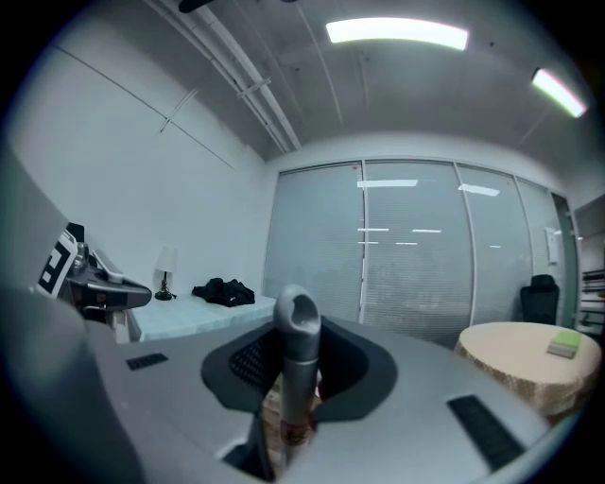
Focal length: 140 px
[request] depth check: the spot at (316, 138) vs the spot at (188, 288), which is farther
Options: the spot at (316, 138) | the spot at (188, 288)
[reply] the spot at (316, 138)
[request] Distance between the spot at (423, 270) and the spot at (317, 281) please
Options: 102 centimeters | 169 centimeters | 282 centimeters | 468 centimeters
[reply] 102 centimeters
[request] What's the depth of the spot at (317, 281) in this frame?
Options: 90 centimeters | 139 centimeters
[reply] 139 centimeters
[request] In the actual world, the spot at (362, 246) is how far from the spot at (316, 138)?
Options: 165 centimeters | 233 centimeters
[reply] 165 centimeters
[request] Measure the straight-line distance from the spot at (425, 302) to the spot at (310, 156).
Options: 209 centimeters | 392 centimeters
[reply] 209 centimeters
[request] Tell me how far into the scene the spot at (425, 302) sits, measured from the camera.
Options: 99 centimeters | 204 centimeters
[reply] 99 centimeters
